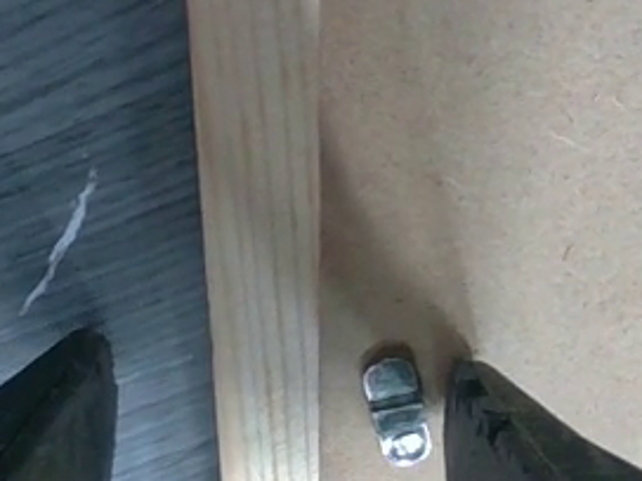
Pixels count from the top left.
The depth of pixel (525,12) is 5.0 in.
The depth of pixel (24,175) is 5.2 in.
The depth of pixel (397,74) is 5.1 in.
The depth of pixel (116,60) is 4.9 in.
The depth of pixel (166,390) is 6.2 in.
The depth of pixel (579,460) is 3.9 in.
